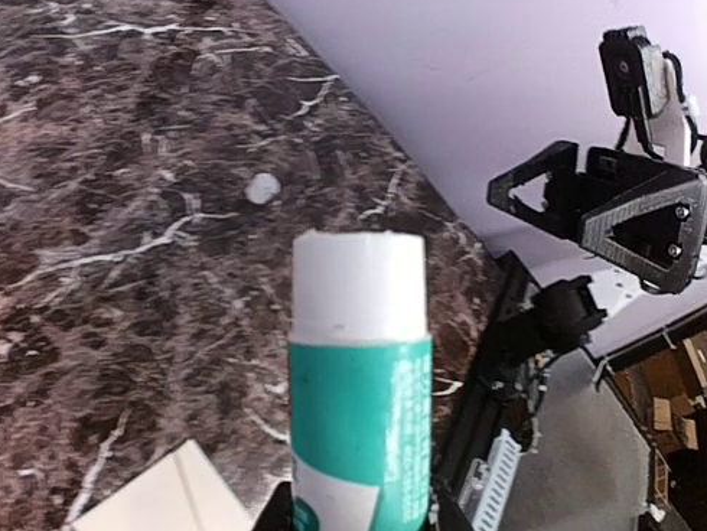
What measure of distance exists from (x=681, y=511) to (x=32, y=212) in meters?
4.005

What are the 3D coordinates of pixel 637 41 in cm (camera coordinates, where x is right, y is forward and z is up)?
(16.0, 22.6, 12.3)

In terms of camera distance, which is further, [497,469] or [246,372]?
[497,469]

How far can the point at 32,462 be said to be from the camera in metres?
0.252

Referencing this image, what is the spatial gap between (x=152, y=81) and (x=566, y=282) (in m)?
0.535

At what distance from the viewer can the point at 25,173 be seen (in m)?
0.332

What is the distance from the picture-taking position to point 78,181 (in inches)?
14.37

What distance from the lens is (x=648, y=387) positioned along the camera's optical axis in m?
3.278

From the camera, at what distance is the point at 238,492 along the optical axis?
13.31 inches

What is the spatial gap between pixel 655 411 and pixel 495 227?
3160 mm

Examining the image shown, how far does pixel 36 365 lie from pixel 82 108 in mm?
244

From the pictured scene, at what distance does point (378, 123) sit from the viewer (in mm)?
738

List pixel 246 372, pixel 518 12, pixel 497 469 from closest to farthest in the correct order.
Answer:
pixel 246 372
pixel 497 469
pixel 518 12

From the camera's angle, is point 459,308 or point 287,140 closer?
point 287,140

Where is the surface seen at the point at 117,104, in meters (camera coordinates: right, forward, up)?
(-0.229, 0.425, 0.153)

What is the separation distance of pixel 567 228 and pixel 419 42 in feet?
1.712

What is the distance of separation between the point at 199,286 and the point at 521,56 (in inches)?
22.14

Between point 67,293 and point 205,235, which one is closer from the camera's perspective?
point 67,293

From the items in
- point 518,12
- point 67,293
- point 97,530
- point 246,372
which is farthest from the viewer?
point 518,12

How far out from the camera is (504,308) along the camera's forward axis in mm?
704

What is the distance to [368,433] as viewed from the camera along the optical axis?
0.234 ft

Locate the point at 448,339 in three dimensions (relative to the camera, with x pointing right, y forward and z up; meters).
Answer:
(0.115, 0.592, -0.091)

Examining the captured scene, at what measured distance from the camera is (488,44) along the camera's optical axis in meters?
0.674
